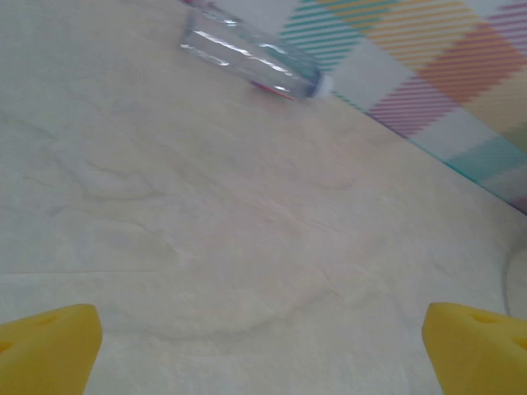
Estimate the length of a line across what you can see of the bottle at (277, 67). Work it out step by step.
Real size ≈ 17.5 cm
Edges: (188, 20), (327, 94)
Size in pixels = √((327 - 188)² + (94 - 20)²) = 157 px
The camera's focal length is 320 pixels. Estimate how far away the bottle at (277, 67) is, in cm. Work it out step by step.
Distance = focal length × real size / size in pixels = 320 × 17.5 / 157 = 35.7 cm
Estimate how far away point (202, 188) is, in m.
0.310
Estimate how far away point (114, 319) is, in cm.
24.1
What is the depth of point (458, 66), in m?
0.396
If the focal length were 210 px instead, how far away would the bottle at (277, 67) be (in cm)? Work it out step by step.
Distance = focal length × real size / size in pixels = 210 × 17.5 / 157 = 23.4 cm
